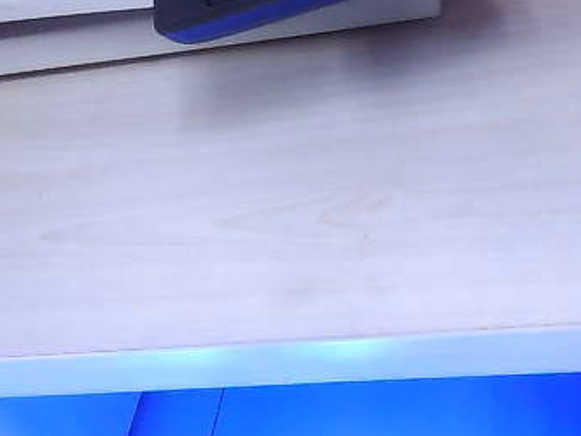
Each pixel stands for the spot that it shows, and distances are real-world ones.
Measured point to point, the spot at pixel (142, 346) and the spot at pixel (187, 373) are 0.7 inches apart.
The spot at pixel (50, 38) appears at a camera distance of 15.0 inches.
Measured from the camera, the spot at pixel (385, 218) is 11.0 inches away.
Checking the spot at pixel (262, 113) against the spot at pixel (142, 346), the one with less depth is the spot at pixel (142, 346).
